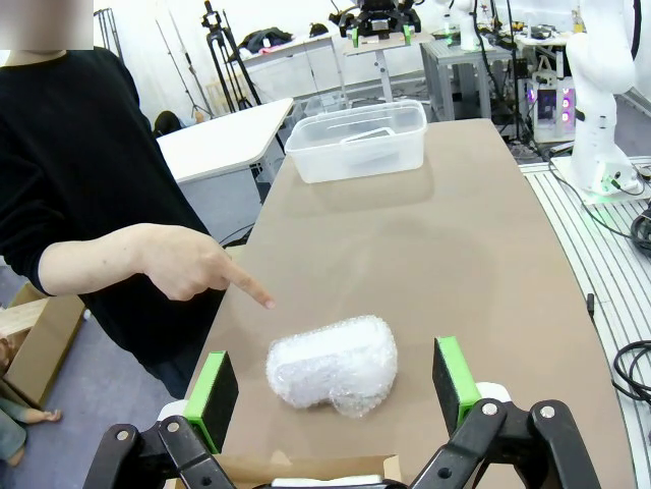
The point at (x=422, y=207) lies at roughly 0.71 m from the camera.
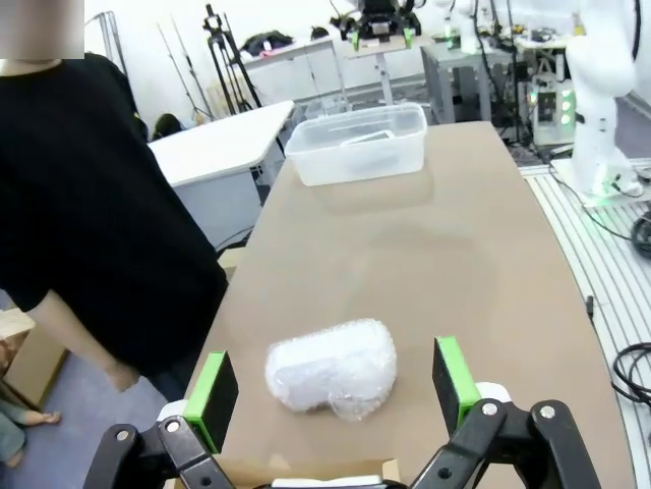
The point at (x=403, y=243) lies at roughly 0.65 m from the camera.
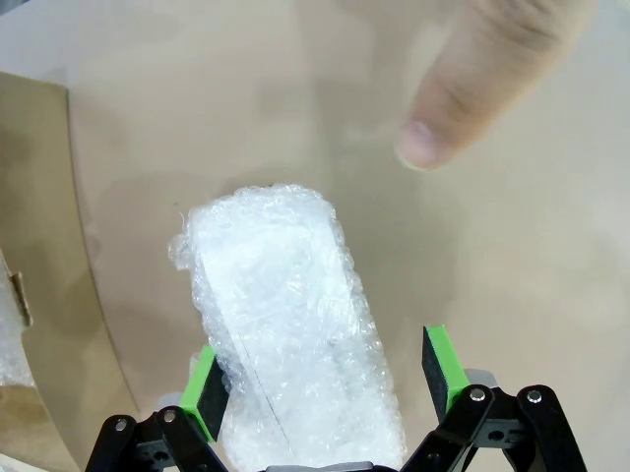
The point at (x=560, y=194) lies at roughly 0.19 m from the camera.
